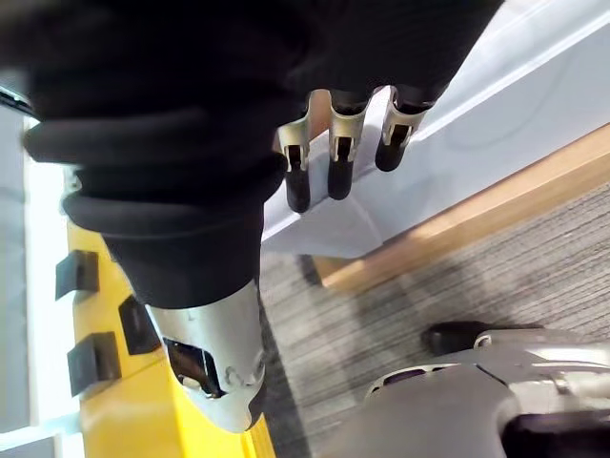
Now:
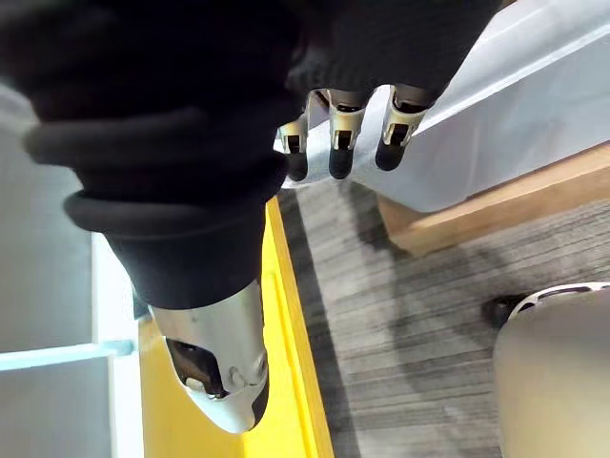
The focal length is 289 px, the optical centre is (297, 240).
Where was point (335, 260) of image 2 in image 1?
[284, 304]
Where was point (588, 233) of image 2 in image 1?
[500, 259]
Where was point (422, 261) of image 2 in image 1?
[364, 297]
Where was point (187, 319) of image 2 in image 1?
on the gripper
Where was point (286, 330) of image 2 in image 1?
hidden
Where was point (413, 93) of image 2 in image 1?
on the gripper
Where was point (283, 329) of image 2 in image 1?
hidden
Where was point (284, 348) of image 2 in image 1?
hidden
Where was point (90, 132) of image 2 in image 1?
on the gripper
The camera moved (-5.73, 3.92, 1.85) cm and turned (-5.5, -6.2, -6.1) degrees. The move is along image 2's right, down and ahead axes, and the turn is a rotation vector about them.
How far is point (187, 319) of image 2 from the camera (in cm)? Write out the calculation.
In image 1: it moves with the camera, so can't triangulate
Depth ≈ 7.1 cm
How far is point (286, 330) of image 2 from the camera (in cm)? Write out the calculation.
In image 1: hidden, so can't triangulate
Depth ≈ 52.1 cm
